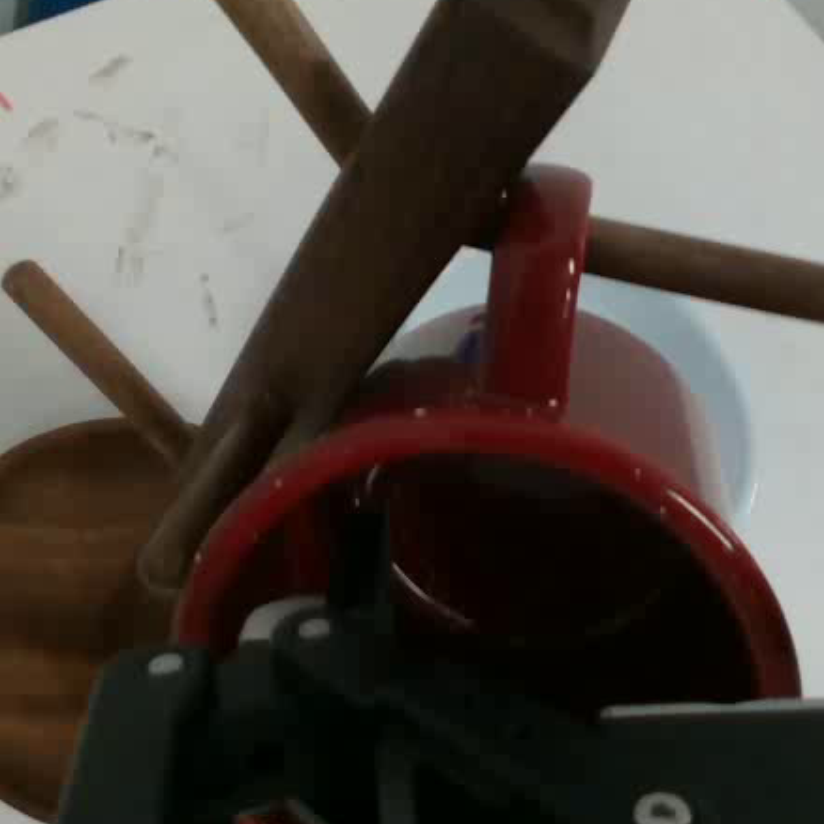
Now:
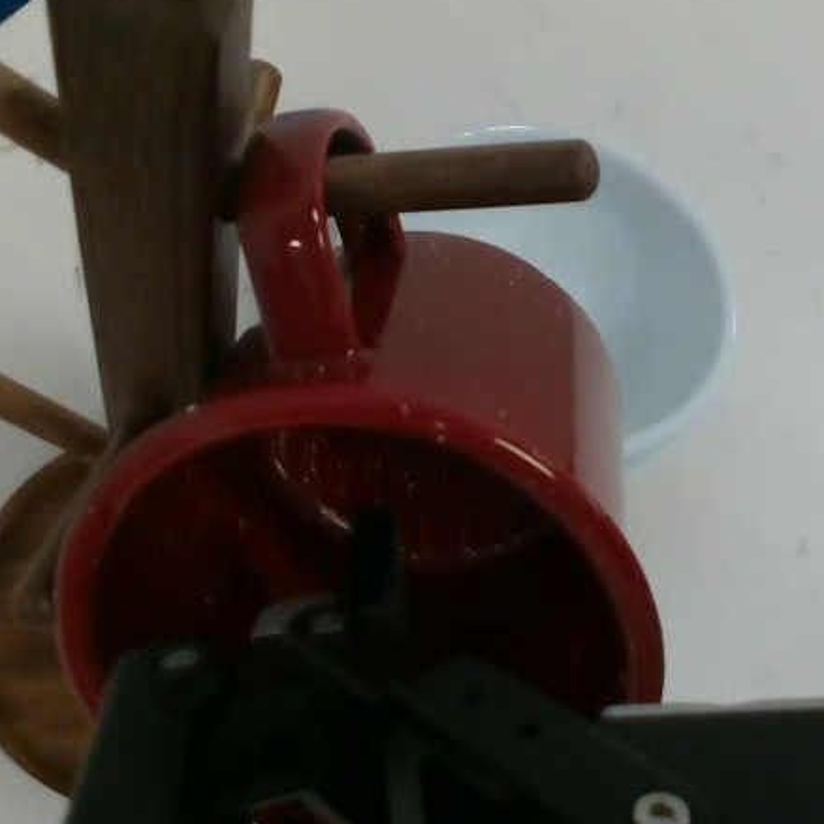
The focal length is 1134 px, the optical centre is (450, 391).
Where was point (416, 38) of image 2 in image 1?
hidden
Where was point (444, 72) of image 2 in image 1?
hidden
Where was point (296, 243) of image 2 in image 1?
[560, 291]
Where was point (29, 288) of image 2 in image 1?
[70, 255]
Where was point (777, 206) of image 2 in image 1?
[787, 386]
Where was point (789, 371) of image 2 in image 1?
[767, 546]
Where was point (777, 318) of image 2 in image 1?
[767, 492]
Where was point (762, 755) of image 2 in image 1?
on the gripper
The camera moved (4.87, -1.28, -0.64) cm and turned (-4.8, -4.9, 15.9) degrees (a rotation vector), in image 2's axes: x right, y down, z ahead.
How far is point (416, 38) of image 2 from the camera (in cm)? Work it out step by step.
Match in image 1: hidden, so can't triangulate
Estimated depth ≈ 62.7 cm
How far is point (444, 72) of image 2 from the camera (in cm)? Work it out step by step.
Match in image 1: hidden, so can't triangulate
Estimated depth ≈ 62.0 cm
